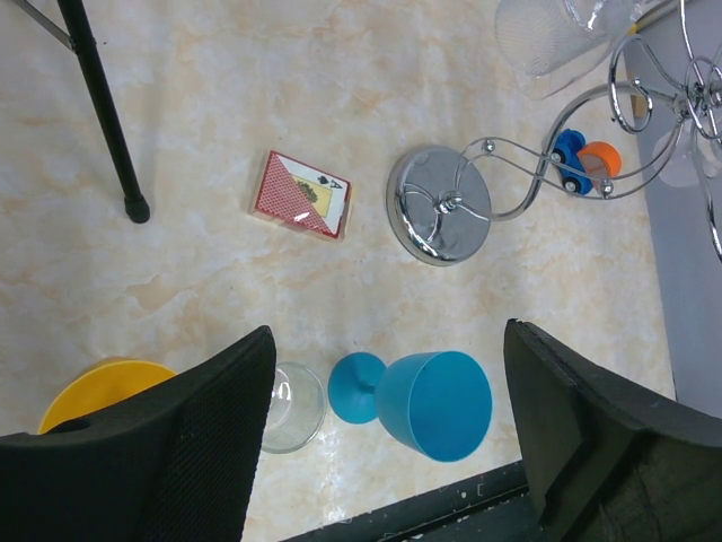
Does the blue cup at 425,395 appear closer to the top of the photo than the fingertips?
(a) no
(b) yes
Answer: a
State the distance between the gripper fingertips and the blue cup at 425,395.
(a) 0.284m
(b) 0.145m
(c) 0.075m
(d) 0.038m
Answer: a
